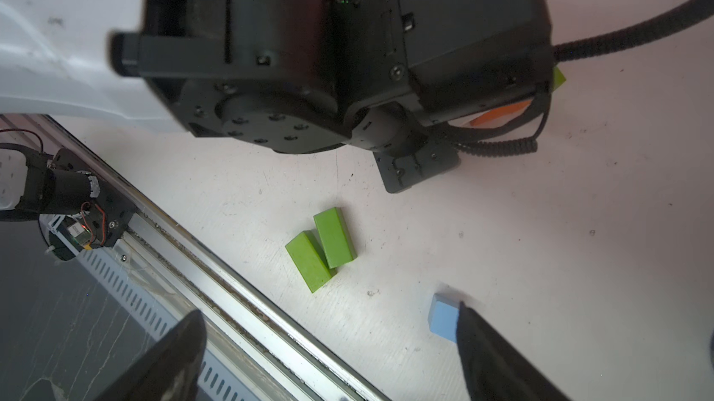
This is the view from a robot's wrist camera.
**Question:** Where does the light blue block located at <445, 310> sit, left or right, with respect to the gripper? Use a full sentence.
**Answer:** The light blue block located at <445, 310> is positioned to the gripper's right.

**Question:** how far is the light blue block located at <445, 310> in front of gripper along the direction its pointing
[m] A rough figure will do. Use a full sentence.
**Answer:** The remaining forward travel before the fingers are even with the light blue block located at <445, 310> is 0.14 meters.

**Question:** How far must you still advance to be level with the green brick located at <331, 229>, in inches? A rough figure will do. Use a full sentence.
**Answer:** Measured along the approach axis, the fingertips are short of the green brick located at <331, 229> by 8 inches.

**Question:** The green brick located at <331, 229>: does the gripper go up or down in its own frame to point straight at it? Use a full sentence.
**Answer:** To aim directly at the green brick located at <331, 229>, the end effector must shift, in its own frame, down.

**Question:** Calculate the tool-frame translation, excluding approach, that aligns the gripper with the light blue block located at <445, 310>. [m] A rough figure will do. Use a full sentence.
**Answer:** To line the gripper up with the light blue block located at <445, 310> in its own frame, it should move 0.11 meters to the right and 0.17 meters down.

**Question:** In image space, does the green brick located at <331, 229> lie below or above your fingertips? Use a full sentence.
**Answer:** In the frame, the green brick located at <331, 229> is above the fingertips.

